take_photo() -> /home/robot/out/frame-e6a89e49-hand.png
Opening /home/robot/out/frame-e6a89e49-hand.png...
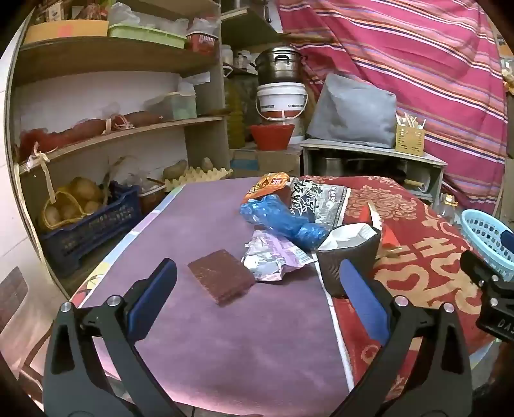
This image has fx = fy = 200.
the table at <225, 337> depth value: 17 cm
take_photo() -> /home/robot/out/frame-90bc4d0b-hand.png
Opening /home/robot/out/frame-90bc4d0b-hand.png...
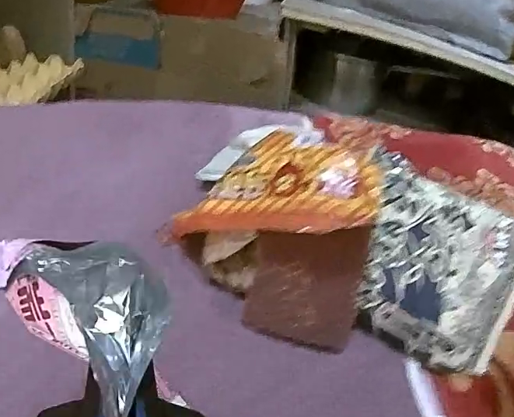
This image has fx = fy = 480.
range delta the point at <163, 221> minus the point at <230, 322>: 6 cm
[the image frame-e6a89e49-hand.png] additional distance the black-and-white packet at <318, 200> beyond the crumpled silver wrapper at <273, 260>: 8 cm
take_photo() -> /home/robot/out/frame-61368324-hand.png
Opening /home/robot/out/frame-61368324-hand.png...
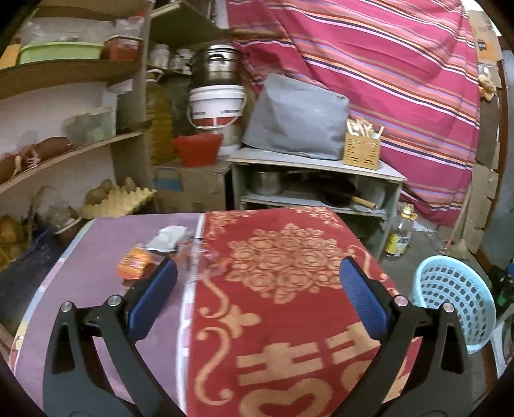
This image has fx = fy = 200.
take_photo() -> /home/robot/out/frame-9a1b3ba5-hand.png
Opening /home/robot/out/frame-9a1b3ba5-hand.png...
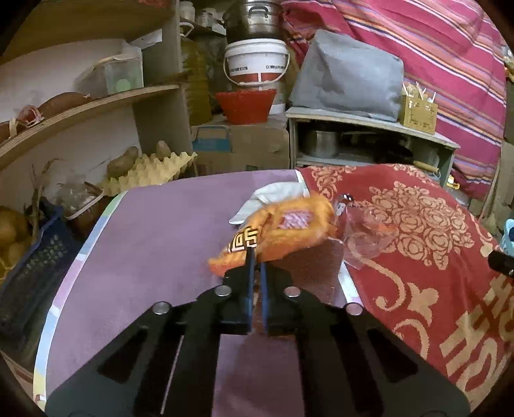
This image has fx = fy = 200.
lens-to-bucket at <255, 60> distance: 69 cm
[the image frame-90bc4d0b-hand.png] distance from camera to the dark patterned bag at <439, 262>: 24 cm
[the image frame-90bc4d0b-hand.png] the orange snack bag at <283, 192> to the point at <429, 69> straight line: 85 cm
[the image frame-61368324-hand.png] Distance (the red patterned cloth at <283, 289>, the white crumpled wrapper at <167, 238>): 23 cm
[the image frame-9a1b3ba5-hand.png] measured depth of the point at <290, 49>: 80 cm
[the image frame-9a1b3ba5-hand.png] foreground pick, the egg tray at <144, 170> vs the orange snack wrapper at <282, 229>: The orange snack wrapper
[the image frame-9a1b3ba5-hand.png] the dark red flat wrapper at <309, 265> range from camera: 13 cm
